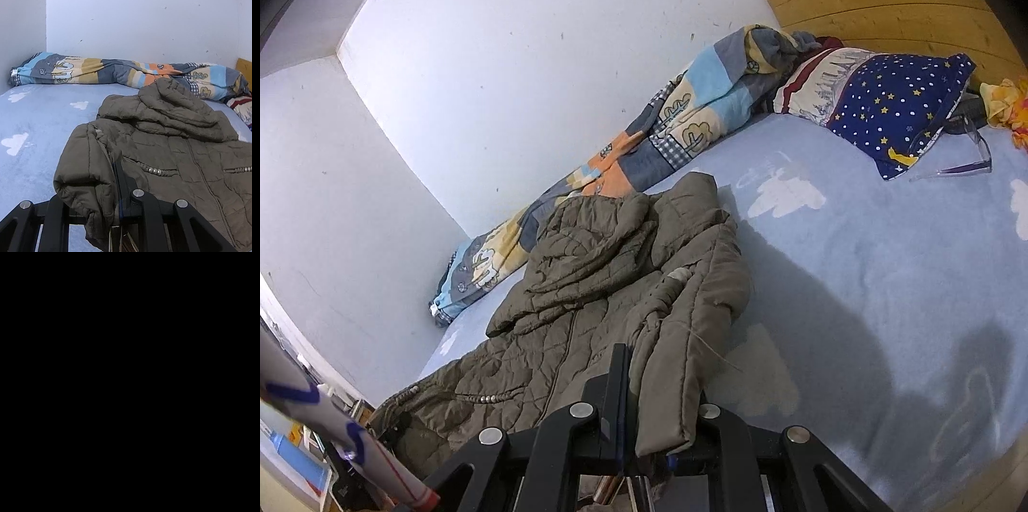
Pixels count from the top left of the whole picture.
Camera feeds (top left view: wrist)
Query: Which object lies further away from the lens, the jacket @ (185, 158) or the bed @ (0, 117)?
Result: the bed
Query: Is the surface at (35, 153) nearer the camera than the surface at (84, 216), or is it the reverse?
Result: the surface at (84, 216)
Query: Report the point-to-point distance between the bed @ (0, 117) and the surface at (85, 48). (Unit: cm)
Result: 97.8 cm
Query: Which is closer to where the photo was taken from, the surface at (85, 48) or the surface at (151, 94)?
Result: the surface at (151, 94)
